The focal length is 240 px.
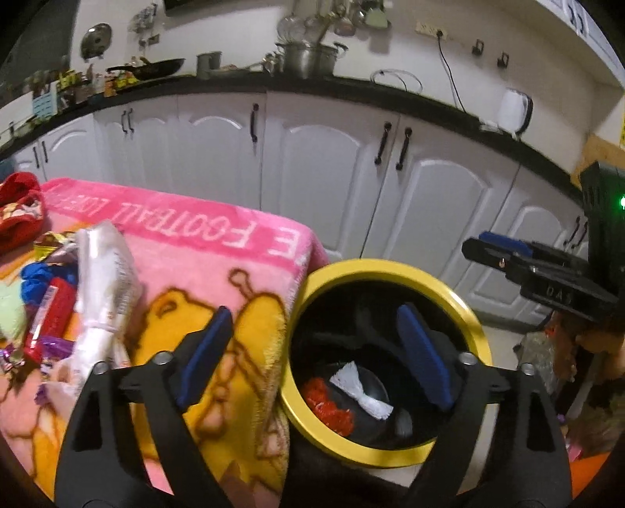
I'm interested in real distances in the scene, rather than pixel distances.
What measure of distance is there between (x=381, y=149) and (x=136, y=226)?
1.938 ft

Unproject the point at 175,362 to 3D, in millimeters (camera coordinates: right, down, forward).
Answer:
(-46, 38, 65)

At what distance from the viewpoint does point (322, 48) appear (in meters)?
0.696

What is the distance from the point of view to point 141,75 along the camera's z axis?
75.5 centimetres

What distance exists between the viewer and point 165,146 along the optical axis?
0.815m

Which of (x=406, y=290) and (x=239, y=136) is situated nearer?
(x=406, y=290)

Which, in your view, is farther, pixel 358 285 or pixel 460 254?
pixel 460 254

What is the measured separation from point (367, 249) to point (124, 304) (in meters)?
0.764

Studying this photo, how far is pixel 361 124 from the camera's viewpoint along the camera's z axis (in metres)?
0.584

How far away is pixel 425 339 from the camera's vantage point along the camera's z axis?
0.086 meters

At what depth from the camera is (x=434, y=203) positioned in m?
0.644

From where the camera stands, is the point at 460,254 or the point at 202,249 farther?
the point at 460,254

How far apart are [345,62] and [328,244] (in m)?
0.876

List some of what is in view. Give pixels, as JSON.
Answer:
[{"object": "clear plastic bag", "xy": [104, 281]}, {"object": "red wrapper", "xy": [49, 317]}]

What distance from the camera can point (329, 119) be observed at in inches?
23.68

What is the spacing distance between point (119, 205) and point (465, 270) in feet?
3.198

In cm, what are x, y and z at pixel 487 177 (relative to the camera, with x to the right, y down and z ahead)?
(50.3, -20.2, 53.5)

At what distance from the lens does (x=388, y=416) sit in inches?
12.63
